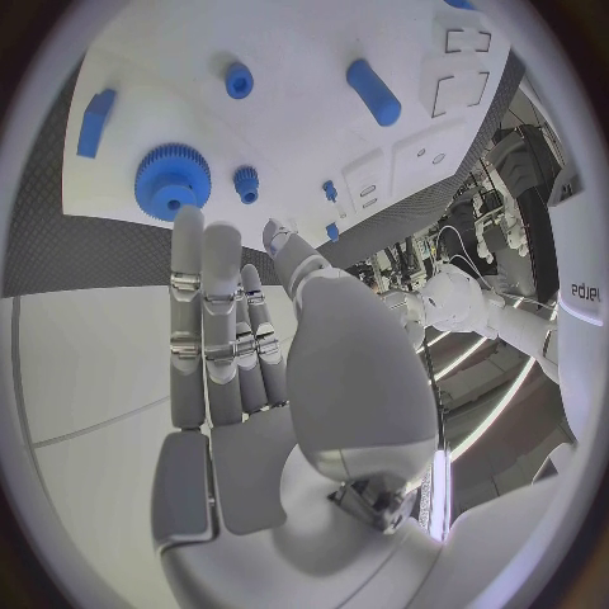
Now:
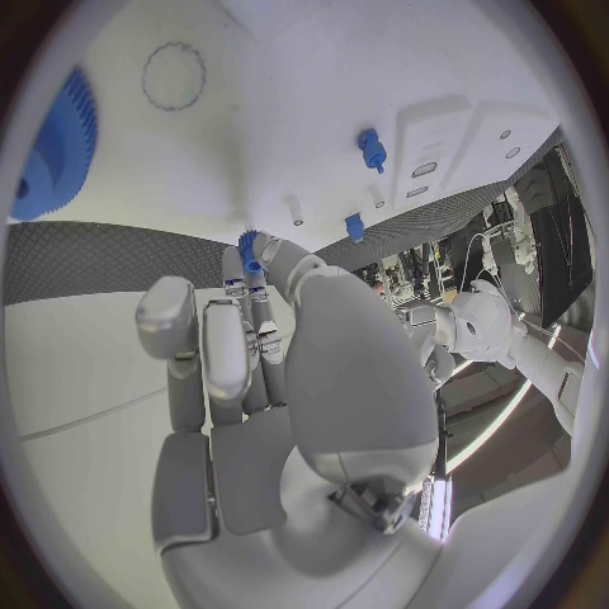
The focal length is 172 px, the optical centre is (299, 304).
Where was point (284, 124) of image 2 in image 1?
[286, 188]
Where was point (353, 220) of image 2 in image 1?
[331, 227]
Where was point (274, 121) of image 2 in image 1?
[282, 188]
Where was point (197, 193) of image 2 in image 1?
[242, 220]
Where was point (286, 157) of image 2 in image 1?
[287, 201]
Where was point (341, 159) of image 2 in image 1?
[315, 196]
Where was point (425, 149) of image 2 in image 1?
[362, 181]
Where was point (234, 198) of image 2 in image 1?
[260, 222]
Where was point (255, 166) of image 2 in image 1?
[272, 206]
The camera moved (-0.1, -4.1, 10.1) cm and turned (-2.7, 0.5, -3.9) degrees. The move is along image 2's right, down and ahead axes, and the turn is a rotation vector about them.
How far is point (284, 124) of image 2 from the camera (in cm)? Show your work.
Same point in image 1: (286, 188)
Lens distortion: too large to triangulate
Depth: about 6.6 cm
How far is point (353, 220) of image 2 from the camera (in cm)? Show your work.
Same point in image 1: (331, 227)
Lens distortion: too large to triangulate
Depth: about 18.0 cm
